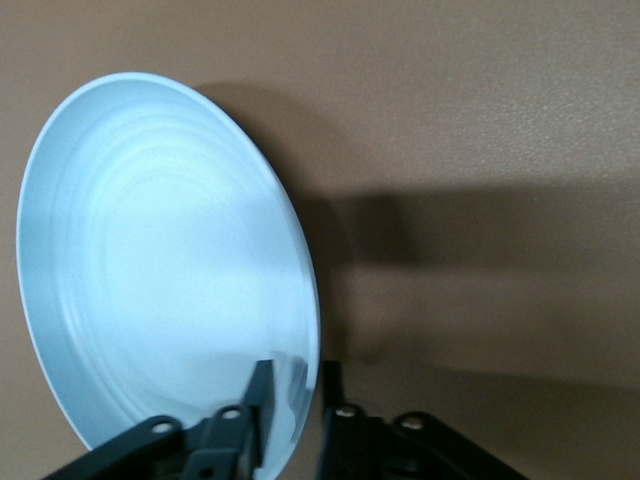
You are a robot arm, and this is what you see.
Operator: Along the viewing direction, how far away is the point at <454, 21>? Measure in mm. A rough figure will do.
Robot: The camera is 128 millimeters from the point at <454, 21>.
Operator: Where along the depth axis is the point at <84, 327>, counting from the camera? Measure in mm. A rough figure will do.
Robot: Roughly 228 millimeters from the viewpoint.
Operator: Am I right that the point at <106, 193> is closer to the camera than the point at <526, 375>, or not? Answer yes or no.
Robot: no
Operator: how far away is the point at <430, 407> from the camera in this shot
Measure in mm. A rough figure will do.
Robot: Maybe 152 millimeters.
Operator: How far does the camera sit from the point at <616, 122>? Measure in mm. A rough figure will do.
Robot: The point at <616, 122> sits about 113 millimeters away.
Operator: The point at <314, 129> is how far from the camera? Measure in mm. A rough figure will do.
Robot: I'd say 156 millimeters.
